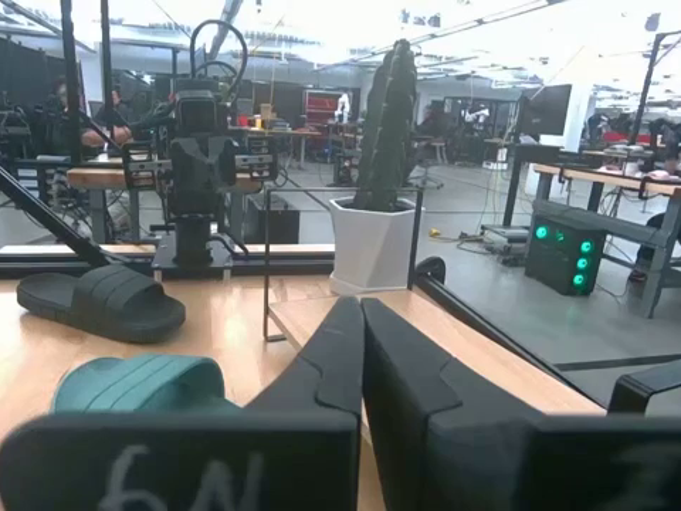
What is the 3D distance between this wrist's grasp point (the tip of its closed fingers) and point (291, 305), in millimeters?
450

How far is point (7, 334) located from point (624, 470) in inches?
25.09

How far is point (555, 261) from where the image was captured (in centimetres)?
362.3

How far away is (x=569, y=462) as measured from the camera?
36 millimetres

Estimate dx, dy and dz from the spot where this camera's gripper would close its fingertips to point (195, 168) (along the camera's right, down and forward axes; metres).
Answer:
(-0.176, -0.120, 0.421)

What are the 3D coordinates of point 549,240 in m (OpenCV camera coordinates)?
(1.624, -0.117, 3.656)

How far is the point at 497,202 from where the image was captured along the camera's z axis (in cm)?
492.5

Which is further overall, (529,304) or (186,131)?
(529,304)

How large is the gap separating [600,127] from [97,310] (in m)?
4.650

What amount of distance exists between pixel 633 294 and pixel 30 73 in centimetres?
438.6

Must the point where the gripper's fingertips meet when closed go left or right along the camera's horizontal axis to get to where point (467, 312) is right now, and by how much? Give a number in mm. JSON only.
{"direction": "right", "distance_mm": 164}

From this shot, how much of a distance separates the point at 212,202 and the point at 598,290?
3.652 meters

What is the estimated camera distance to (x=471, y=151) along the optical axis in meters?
5.119

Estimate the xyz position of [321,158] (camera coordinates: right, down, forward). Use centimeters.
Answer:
(-22.0, -107.7, 508.5)

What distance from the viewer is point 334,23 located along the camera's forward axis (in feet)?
15.502

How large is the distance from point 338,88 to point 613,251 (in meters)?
3.079

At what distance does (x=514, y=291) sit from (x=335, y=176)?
2272 mm

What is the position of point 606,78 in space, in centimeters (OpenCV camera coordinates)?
(252.2, -167.9, 445.5)

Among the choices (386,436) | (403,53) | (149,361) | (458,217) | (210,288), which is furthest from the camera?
(458,217)

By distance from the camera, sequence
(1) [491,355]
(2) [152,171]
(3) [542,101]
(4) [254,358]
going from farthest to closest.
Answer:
1. (3) [542,101]
2. (2) [152,171]
3. (4) [254,358]
4. (1) [491,355]

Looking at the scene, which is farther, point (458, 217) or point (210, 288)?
point (458, 217)

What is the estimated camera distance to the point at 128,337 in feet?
1.679

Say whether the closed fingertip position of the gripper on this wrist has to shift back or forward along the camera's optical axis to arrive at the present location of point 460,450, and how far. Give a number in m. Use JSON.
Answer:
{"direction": "back", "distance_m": 0.057}

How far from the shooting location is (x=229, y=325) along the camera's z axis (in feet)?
1.928

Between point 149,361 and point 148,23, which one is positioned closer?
point 149,361

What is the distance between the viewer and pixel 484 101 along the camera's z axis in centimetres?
500.2

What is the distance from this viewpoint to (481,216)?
4.929 m
